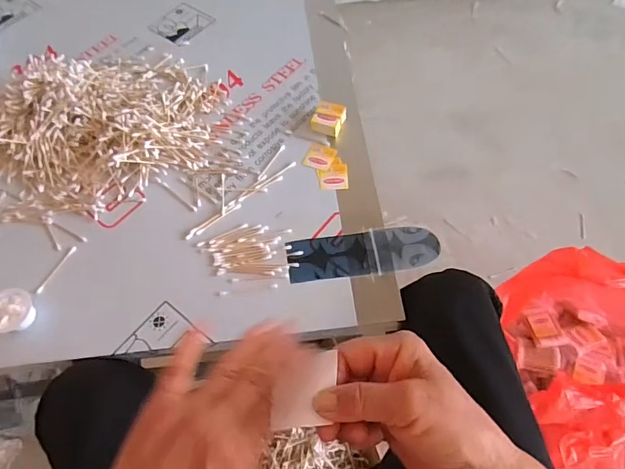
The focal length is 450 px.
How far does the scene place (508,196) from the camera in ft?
3.683

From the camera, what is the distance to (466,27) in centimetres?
147.2

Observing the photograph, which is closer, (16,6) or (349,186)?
(349,186)

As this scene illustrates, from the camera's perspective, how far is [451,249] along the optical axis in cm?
107.8

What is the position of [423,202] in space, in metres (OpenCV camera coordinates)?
(0.287, -0.082, 1.155)

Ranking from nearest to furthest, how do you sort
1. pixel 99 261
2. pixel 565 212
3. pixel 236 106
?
pixel 99 261 < pixel 236 106 < pixel 565 212

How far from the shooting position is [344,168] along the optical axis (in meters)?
0.637

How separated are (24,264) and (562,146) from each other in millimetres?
1240

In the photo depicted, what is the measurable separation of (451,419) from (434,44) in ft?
4.701

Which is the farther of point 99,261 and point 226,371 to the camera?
point 99,261

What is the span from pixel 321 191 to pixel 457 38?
111.1cm

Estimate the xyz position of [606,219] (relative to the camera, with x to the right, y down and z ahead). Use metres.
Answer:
(0.755, -0.039, 1.156)

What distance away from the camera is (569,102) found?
1248mm

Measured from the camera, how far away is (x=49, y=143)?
2.105 feet

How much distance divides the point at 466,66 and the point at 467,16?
0.739 feet

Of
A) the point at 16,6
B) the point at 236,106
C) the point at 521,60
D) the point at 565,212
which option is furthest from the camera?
the point at 521,60

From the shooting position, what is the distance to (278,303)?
53.7 centimetres

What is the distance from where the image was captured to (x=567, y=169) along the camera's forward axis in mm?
1198

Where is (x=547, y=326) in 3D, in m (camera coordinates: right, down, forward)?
(0.425, 0.167, 0.812)

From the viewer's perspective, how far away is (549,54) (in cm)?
137.6

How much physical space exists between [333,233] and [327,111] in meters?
0.198

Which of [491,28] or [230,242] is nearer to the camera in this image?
[230,242]

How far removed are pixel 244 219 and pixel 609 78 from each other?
1.230m
